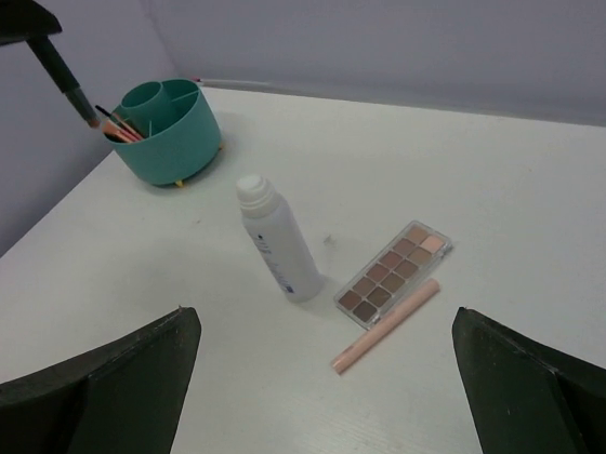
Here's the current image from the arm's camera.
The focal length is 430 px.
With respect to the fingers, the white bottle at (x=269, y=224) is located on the left.
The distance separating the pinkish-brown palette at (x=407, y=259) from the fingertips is twelve inches.
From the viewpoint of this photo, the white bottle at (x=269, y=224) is fourteen inches away.
